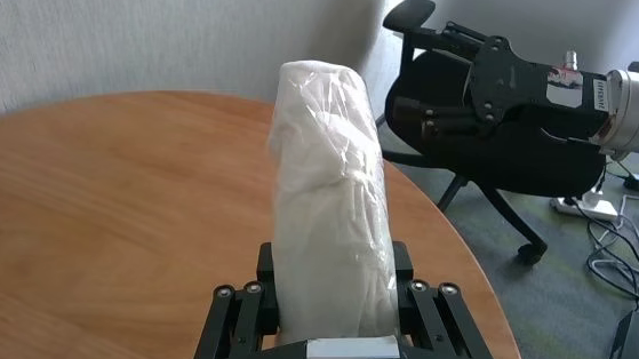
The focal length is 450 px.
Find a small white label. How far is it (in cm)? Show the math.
Position in the image: (377, 346)
Edges: (306, 348), (398, 347)
Span in the image = sqrt((398 - 306)^2 + (348 - 347)^2) = 92 px
Real span: about 2.2 cm
Distance from the camera = focal length * real span / span in the image = 450 * 2.2 / 92 = 10.8 cm
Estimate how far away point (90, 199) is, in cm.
41.0
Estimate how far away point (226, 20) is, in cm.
75.3
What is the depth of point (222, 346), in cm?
12.5
